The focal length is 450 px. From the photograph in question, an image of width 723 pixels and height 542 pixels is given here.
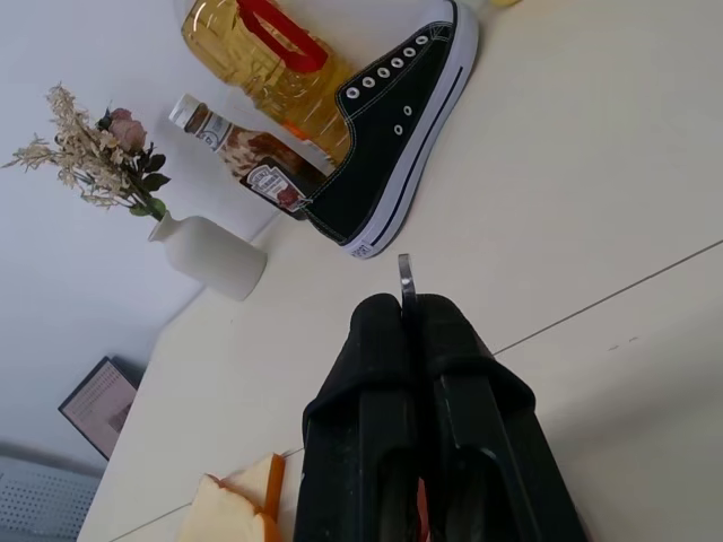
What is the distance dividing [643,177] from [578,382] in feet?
0.350

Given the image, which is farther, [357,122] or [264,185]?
[264,185]

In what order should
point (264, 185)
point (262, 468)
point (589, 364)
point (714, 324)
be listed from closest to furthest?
point (714, 324)
point (589, 364)
point (262, 468)
point (264, 185)

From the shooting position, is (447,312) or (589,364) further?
(589,364)

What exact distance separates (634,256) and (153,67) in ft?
1.822

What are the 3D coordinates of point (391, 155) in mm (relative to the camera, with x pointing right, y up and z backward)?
(30, 98, -374)

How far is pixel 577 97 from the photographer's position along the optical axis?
0.282 meters

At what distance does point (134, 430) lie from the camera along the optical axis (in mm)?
705

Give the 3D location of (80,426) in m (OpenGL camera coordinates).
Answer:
(-0.699, -0.392, -1.111)

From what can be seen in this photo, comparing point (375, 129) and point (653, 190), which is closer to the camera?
point (653, 190)

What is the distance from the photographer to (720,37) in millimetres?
221

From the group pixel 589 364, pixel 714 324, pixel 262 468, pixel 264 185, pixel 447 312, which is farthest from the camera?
pixel 264 185

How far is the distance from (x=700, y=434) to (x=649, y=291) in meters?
0.059

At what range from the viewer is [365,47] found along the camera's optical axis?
1.669 feet

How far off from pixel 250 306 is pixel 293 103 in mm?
258

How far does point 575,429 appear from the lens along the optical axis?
0.182 m

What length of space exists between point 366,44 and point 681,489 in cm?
50.2

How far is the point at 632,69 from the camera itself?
257mm

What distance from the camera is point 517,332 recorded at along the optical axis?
0.228m

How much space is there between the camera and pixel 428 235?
1.104ft

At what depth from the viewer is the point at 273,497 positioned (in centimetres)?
31.4

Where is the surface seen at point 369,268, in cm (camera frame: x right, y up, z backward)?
(1.2, 0.3, -38.1)

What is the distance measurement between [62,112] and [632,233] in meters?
0.542
